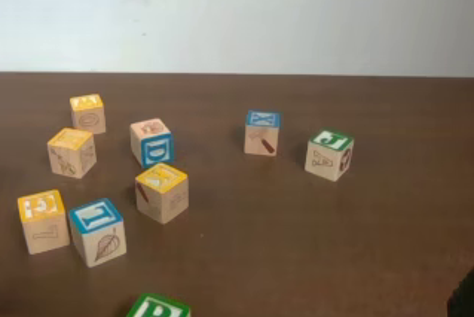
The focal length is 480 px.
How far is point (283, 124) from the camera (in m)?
0.51
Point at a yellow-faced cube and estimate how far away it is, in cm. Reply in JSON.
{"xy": [161, 182], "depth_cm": 36.9}
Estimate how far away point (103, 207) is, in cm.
34.4
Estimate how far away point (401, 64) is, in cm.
61.1
